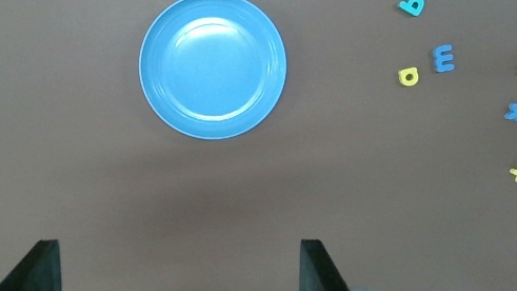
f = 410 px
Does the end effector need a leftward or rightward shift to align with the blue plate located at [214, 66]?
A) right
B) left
A
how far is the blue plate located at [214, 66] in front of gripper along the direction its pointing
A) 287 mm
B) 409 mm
B
